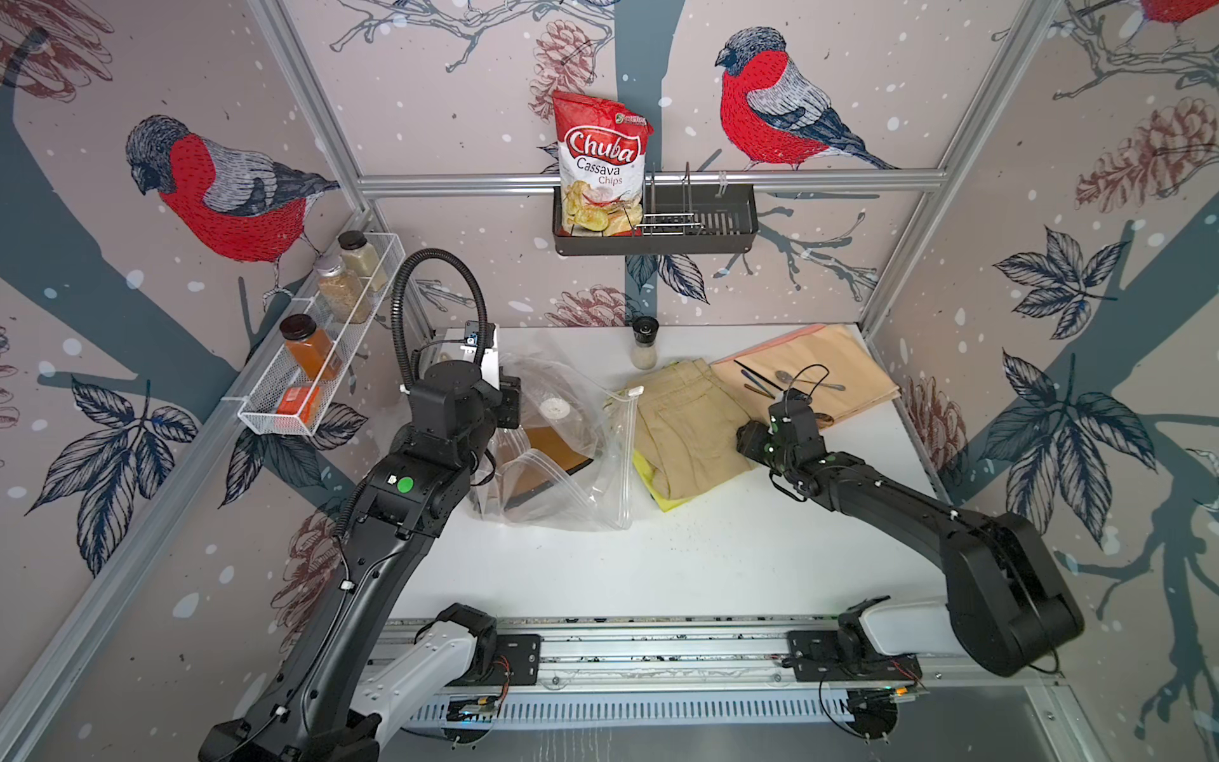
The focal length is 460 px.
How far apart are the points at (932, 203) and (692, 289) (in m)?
0.550
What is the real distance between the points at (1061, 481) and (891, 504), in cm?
42.1
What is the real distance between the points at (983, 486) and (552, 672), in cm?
86.4
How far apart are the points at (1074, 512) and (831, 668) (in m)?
0.444
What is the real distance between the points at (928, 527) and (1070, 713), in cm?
53.9
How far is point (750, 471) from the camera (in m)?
0.902
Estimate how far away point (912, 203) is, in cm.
103.6
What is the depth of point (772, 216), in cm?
106.5
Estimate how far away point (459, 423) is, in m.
0.481
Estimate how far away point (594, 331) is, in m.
1.271
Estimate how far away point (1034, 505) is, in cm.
77.6
